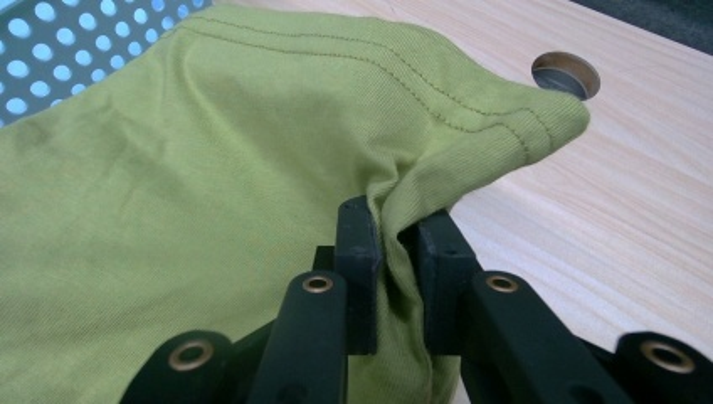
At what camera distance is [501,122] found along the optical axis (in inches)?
3.83

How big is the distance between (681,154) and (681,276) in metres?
0.087

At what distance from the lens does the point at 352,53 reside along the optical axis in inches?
4.61

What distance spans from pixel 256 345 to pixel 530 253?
0.185 meters

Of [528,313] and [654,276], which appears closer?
[528,313]

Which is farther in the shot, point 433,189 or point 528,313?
point 433,189

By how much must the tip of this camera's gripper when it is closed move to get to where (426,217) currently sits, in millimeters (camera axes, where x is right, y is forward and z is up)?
(9, -21, 2)

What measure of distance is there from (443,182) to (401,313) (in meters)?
0.033

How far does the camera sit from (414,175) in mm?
91

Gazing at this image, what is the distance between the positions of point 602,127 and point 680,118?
5.6cm

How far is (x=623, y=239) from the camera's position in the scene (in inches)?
8.31

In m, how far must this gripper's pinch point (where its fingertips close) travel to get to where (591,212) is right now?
0.170

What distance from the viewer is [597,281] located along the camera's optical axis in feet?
0.657

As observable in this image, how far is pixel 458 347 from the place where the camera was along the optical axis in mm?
78

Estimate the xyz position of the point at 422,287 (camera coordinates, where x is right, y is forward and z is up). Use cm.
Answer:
(1.5, 8.1, -1.9)

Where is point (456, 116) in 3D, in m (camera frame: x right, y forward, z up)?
(0.029, 0.105, 0.024)

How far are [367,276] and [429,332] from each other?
0.018m

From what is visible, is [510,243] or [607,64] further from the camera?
[607,64]

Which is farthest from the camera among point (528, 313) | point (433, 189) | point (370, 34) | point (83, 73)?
point (83, 73)

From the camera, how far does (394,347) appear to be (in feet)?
0.257

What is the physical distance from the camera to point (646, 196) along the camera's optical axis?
0.224 metres

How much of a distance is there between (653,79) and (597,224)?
0.136m

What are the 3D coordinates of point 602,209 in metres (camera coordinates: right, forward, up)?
(0.149, 0.219, -0.005)

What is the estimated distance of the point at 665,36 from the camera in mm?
1149

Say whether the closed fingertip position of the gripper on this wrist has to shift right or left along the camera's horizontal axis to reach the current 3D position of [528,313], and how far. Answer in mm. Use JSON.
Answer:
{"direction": "right", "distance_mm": 20}

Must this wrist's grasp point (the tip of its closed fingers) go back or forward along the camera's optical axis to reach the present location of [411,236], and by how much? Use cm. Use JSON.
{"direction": "back", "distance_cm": 2.1}

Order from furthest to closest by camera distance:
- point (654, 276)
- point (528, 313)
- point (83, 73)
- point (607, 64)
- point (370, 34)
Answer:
point (607, 64) → point (83, 73) → point (654, 276) → point (370, 34) → point (528, 313)
